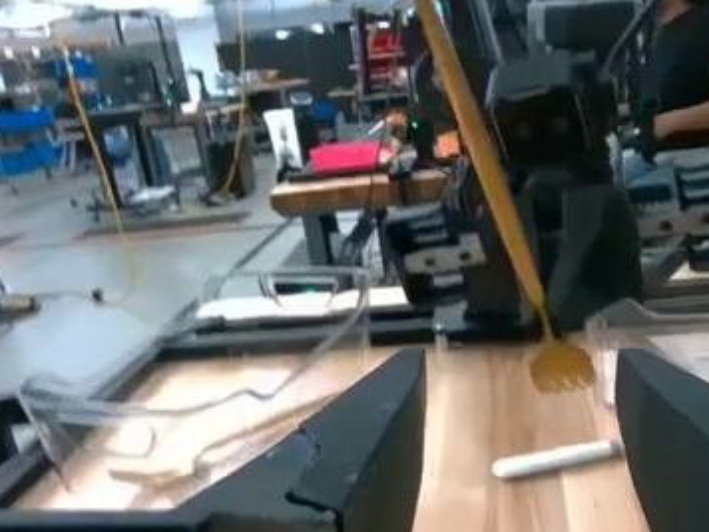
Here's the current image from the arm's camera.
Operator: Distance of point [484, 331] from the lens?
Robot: Estimated at 65.6 centimeters.
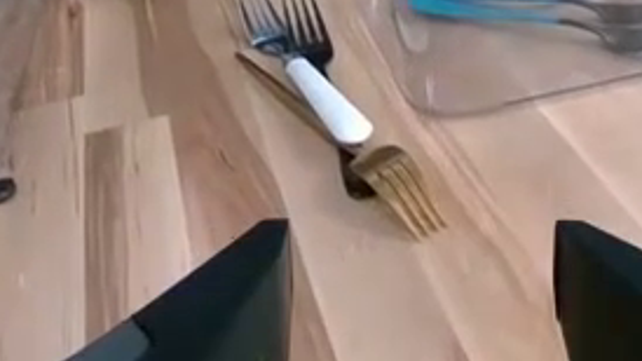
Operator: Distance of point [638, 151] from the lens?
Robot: Estimated at 34.0 centimeters.
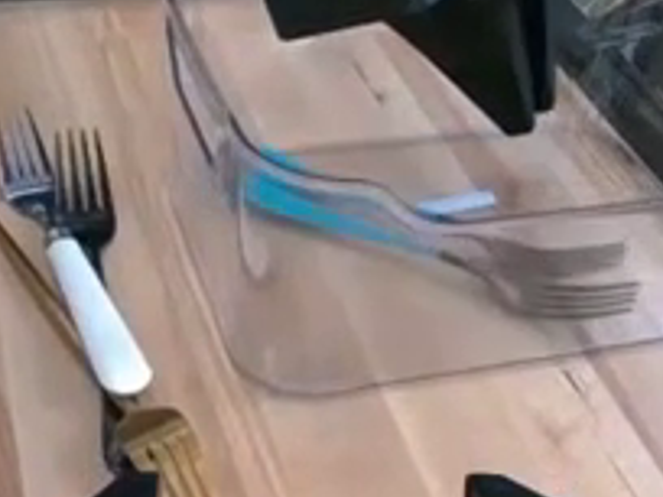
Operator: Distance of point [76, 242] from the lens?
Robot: Estimated at 42.3 centimeters.
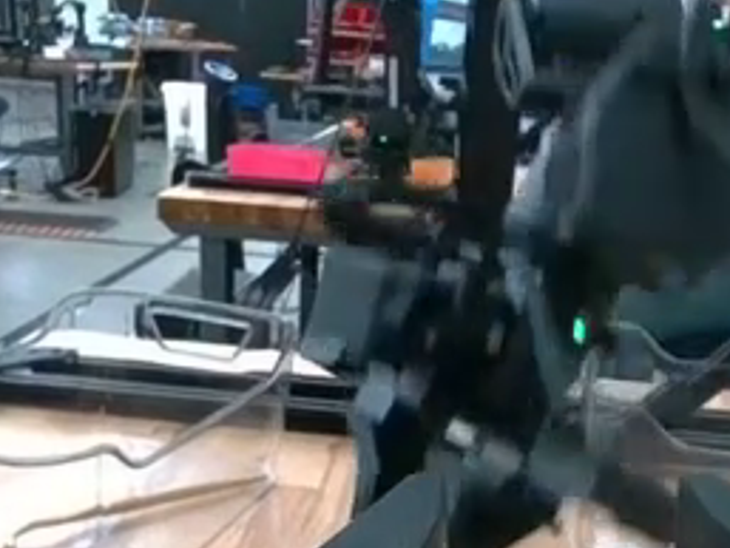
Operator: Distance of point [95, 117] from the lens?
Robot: Estimated at 543.4 centimeters.
